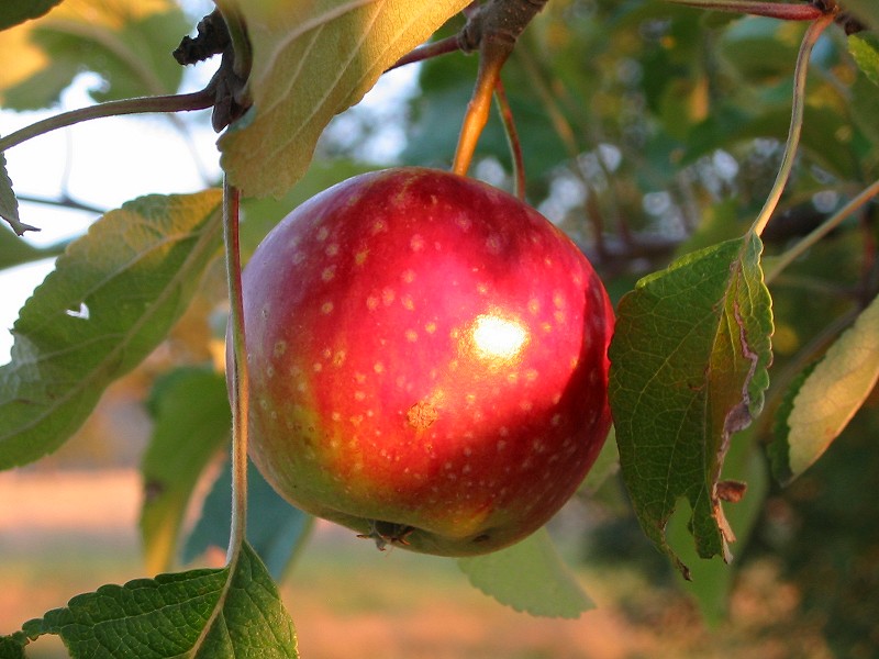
range to the green foliage near (x=689, y=382):
26.7 cm.
depth to the apple near (x=424, y=362):
26.6 cm.
the surface at (x=342, y=493) depth value:
27.3 cm.
Euclidean the apple near (x=424, y=362)–the green foliage near (x=689, y=382):
4.8 cm.
the surface at (x=342, y=493) to the surface at (x=367, y=272) straight line:
4.1 cm.
the surface at (x=429, y=365) camera depth:
26.6 cm.
the surface at (x=367, y=272) depth estimate:
27.1 cm.
